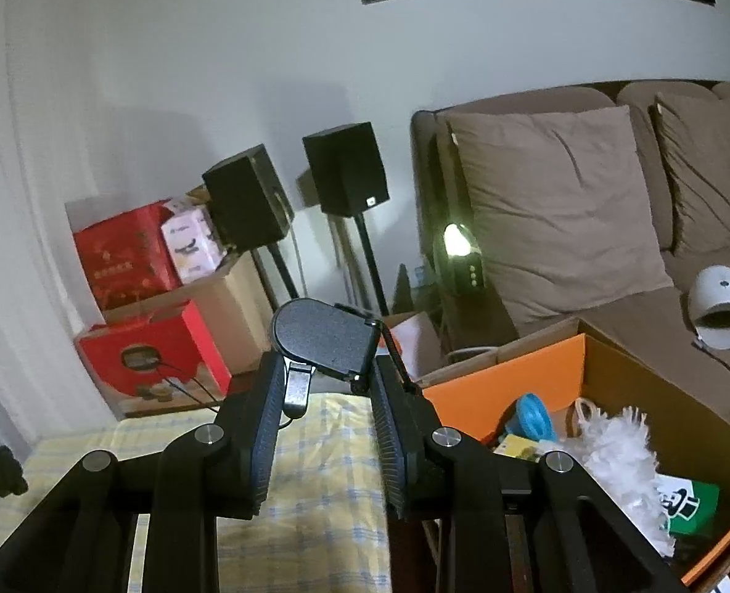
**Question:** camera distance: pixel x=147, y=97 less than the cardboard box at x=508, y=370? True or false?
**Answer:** false

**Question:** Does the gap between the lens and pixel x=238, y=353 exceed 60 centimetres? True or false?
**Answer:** true

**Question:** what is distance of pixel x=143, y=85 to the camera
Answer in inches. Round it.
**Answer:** It's about 36 inches away.

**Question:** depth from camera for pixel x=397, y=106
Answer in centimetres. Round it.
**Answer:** Approximately 101 centimetres.

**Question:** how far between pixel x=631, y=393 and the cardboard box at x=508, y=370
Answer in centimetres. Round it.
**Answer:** roughly 14 centimetres

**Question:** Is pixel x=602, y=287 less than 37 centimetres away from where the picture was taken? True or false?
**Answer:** false

